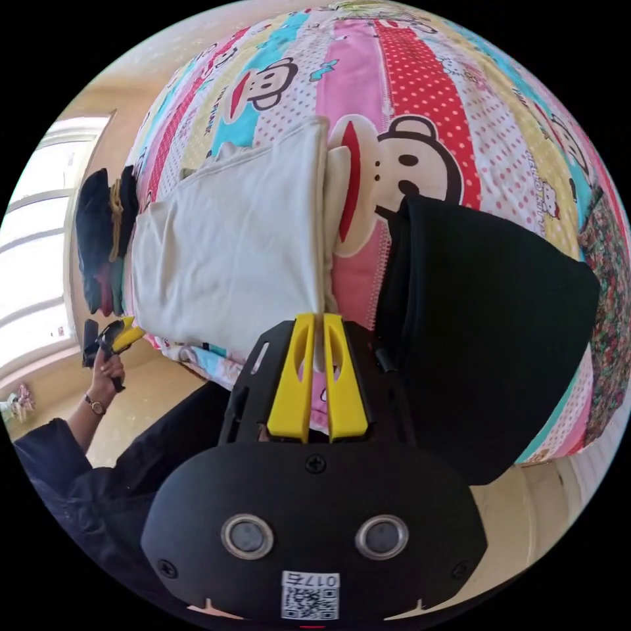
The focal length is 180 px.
Q1. The surface at (x=433, y=316) and the surface at (x=366, y=181): which of them is farther from the lens?
A1. The surface at (x=366, y=181).

Q2. Do you think the surface at (x=236, y=315) or the surface at (x=319, y=457) is closer to the camera?
A2. The surface at (x=319, y=457).

Q3. Relative to the camera, is the surface at (x=365, y=434) nearer than the surface at (x=256, y=286)? True or false?
A3. True.

Q4. Based on this photo, what's the distance between the surface at (x=236, y=315) and the surface at (x=256, y=286)? Round it.
A4. 5 centimetres.

